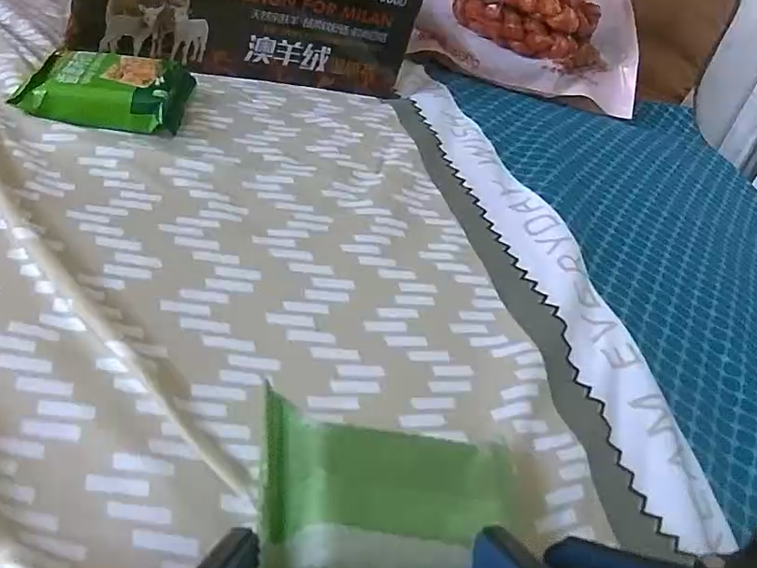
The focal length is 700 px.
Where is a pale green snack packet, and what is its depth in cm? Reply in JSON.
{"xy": [370, 519], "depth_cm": 15.4}
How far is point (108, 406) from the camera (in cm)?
17.6
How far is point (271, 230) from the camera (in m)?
0.254
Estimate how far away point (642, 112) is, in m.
0.562
